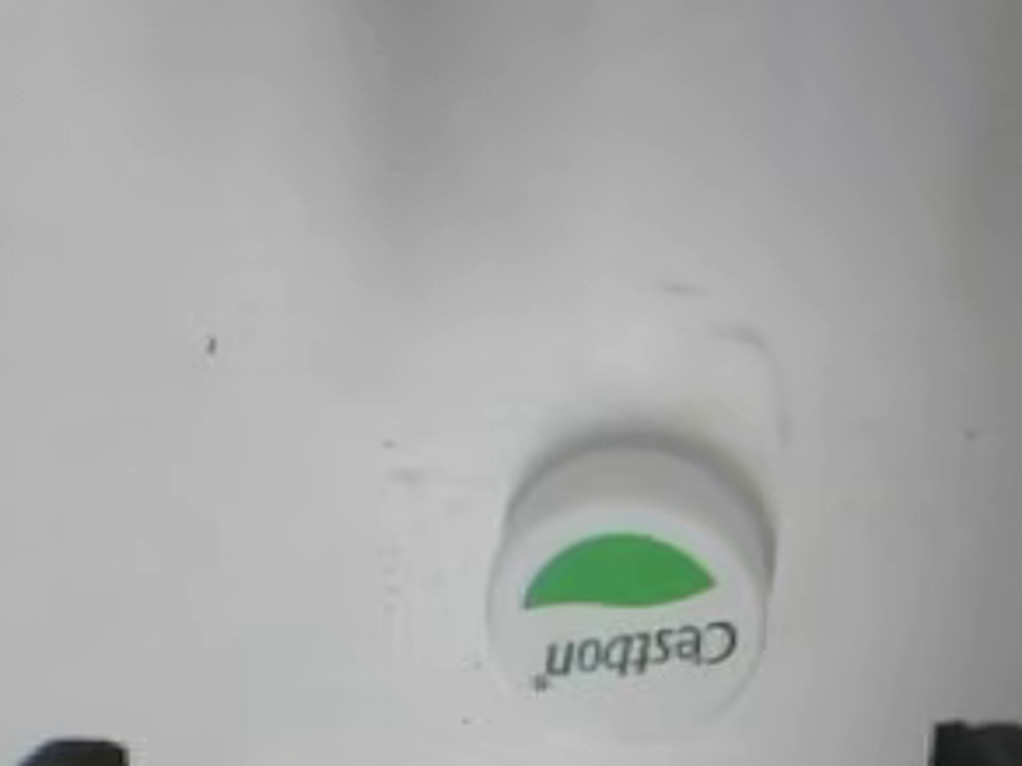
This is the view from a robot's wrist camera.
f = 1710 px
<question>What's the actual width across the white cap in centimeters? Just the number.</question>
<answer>3.0</answer>
